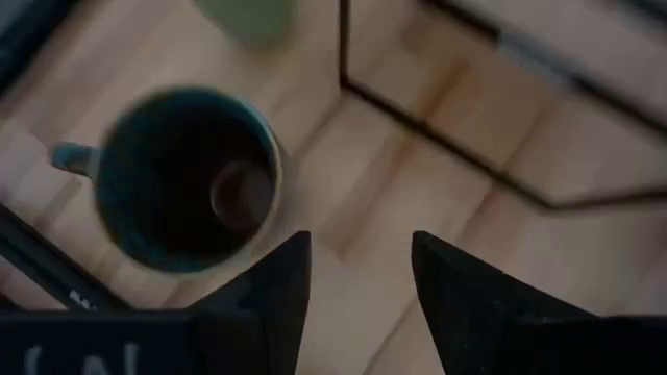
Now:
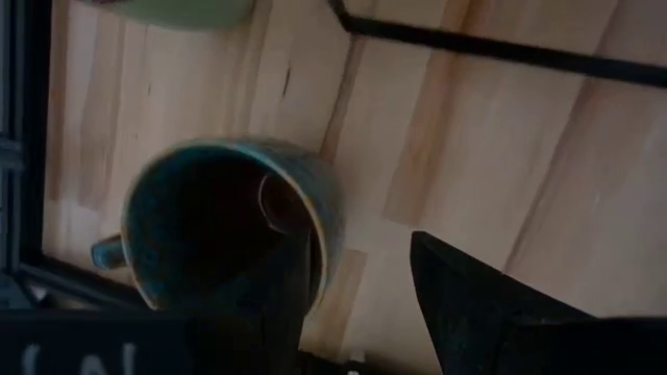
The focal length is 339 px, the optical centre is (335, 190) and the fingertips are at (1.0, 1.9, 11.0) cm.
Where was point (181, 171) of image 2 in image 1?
[188, 111]
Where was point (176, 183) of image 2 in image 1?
[180, 120]
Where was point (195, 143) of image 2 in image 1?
[214, 87]
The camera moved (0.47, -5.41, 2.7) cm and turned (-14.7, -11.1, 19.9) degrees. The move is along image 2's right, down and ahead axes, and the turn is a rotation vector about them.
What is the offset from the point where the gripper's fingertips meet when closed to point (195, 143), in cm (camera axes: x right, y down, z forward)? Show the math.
Same point in image 1: (214, 87)
Lens distortion: small
Without the rotation = (214, 87) rotated by (14.7, 11.1, -19.9) degrees = (231, 34)
Shift in y = 34 − 143 = -109 px
Pixels from centre = 34 − 190 = -156 px
Depth = (focal length × move down − pixels from centre × move ahead) / shift = (339 × (-5.41) − (-156) × 2.7) / (-109) = (-1833.99 − (-421.2)) / (-109) = -1412.79 / (-109) = 13.0 cm
Right of the camera = (x − centre x) × depth / focal length = (195 − 335) × 13.0 / 339 = -5.4 cm
Down from the camera = (y − centre y) × depth / focal length = (143 − 190) × 13.0 / 339 = -1.8 cm
Offset = (right, down, depth) − fingertips = (-5.4, -1.8, 13.0) − (1.0, 1.9, 11.0) = (-6.4, -3.7, 2.0) cm
Is that point where the fingertips would close? no
